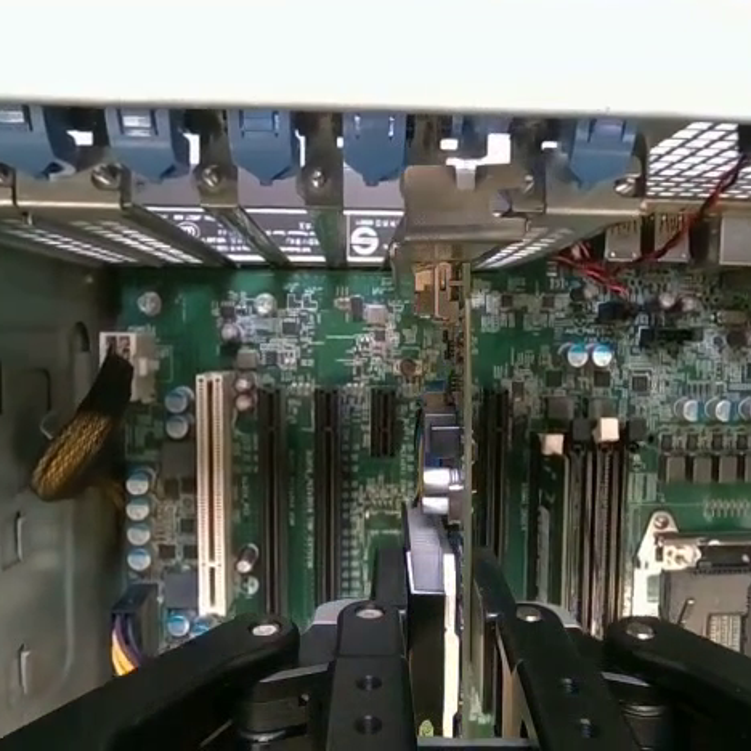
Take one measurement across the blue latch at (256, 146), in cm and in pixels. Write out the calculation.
True size ≈ 1.2 cm
Opposite edges: (230, 146), (297, 146)
Size in the image = 297 - 230 = 67 px
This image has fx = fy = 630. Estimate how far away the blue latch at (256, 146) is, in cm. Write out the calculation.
Depth = focal length * true size / size in the image = 630 * 1.2 / 67 = 11.3 cm
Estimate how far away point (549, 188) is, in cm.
12.5
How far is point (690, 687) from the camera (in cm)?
9.0
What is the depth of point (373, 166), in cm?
11.5
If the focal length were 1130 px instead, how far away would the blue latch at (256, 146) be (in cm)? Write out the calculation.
Depth = focal length * true size / size in the image = 1130 * 1.2 / 67 = 20.2 cm
